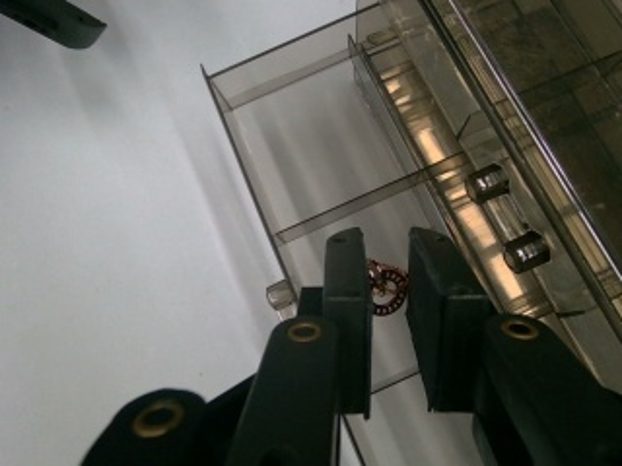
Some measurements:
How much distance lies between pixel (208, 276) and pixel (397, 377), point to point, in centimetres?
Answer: It's about 10.7 centimetres.
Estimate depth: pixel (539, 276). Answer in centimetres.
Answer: 13.3 centimetres, roughly.
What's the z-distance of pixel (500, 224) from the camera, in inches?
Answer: Roughly 5.1 inches.
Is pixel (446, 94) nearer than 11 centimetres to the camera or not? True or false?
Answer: false
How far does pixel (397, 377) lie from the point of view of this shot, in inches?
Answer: Around 7.9 inches.
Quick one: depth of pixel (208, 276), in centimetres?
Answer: I'd say 22.1 centimetres.
